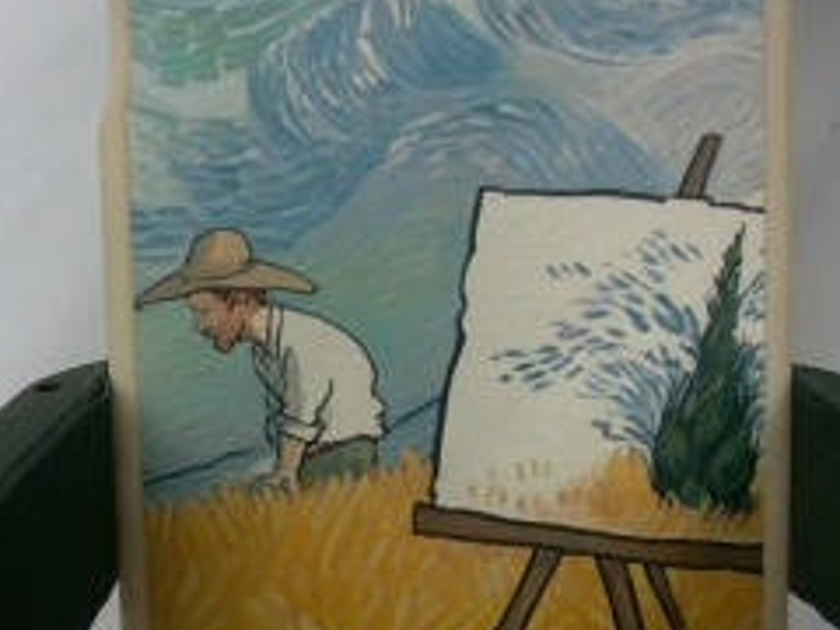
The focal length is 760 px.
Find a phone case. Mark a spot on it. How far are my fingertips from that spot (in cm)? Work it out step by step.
Where the fingertips would meet: pixel (446, 397), depth ≈ 11.4 cm
Phone case: pixel (435, 362), depth ≈ 7.9 cm
Forward = object depth - fingertip depth = 7.9 - 11.4 = -3.5 cm
Right of the fingertips ≈ -0.4 cm
Down from the fingertips ≈ -0.6 cm
Total distance = √(forward² + right² + down²) = √((-3.5)² + (-0.4)² + (-0.6)²) = 3.6 cm
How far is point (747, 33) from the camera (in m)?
0.08
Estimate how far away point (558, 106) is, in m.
0.08
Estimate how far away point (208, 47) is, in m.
0.08
